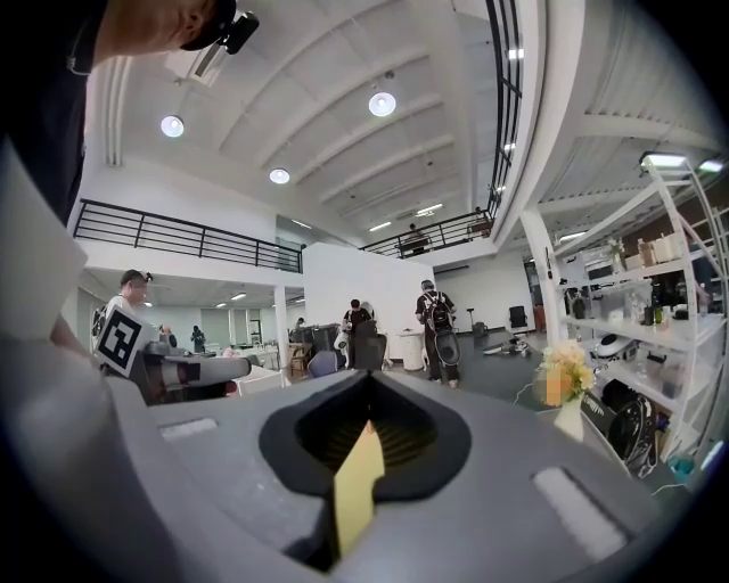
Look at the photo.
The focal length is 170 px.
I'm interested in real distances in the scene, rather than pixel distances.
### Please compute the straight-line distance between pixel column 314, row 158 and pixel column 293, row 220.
That's roughly 7.6ft.

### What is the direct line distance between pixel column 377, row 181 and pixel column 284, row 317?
It's about 19.4ft.

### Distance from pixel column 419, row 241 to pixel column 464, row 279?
About 6.5ft apart.

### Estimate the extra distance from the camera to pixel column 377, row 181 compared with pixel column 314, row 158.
Around 4.2ft deeper.

